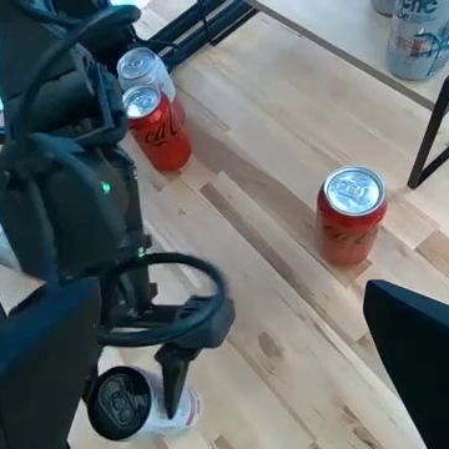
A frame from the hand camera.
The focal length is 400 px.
So in this frame, is the shelf board located at (x=339, y=24) off to the left or the right of the gripper? Return JSON.
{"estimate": "right"}
Seen in this image, does the gripper lie left or right of the red can located at (x=351, y=201)? Return JSON.
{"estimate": "left"}
To reach the tall silver printed beverage can located at (x=428, y=19), which vertical direction in the picture must the red can located at (x=351, y=201) travel? Return JSON.
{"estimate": "up"}
